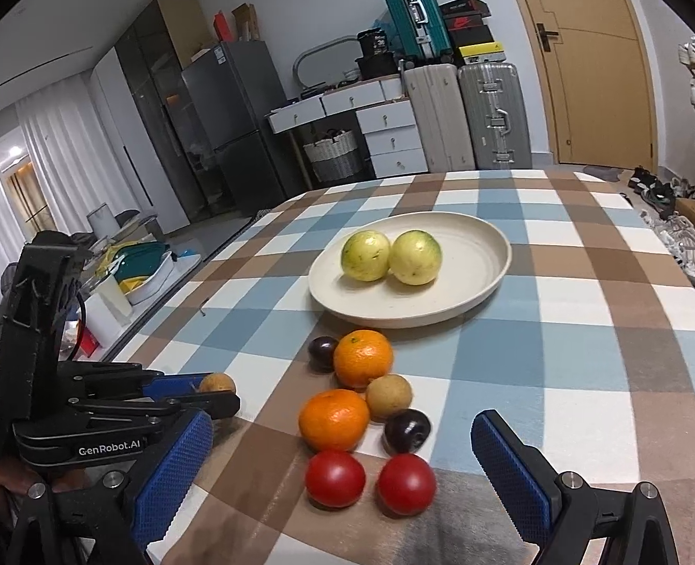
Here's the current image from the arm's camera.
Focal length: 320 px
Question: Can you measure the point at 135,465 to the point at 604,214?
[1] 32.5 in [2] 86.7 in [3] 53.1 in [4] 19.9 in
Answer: [4] 19.9 in

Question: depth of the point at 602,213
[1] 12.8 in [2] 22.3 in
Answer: [1] 12.8 in

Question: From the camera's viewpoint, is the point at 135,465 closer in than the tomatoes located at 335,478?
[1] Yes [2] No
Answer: [1] Yes

